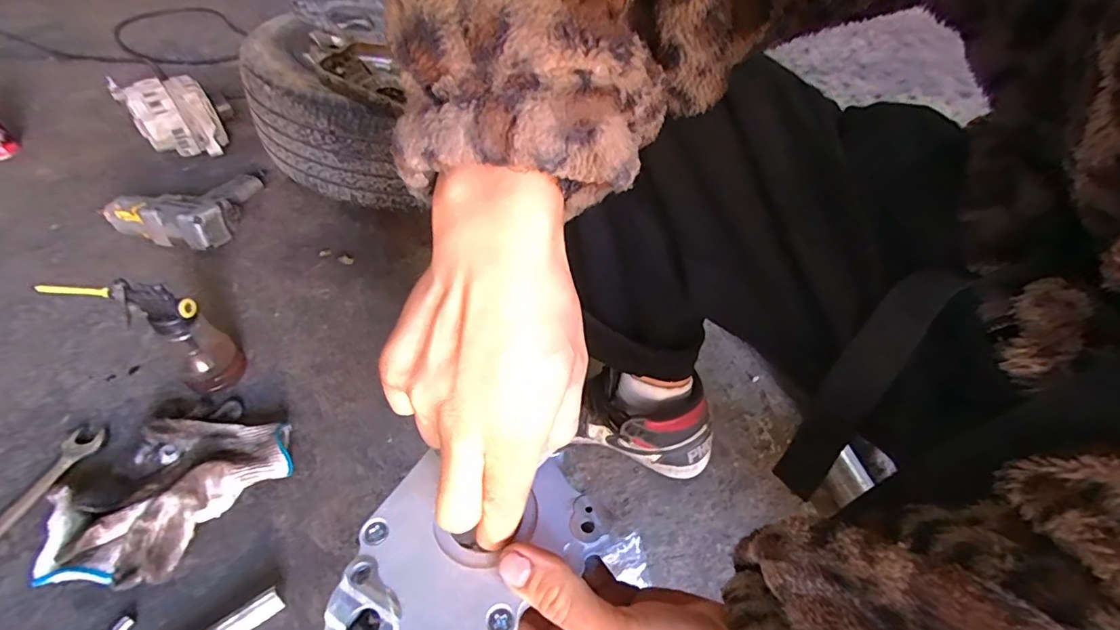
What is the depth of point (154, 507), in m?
0.489
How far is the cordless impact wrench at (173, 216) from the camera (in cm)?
82.8
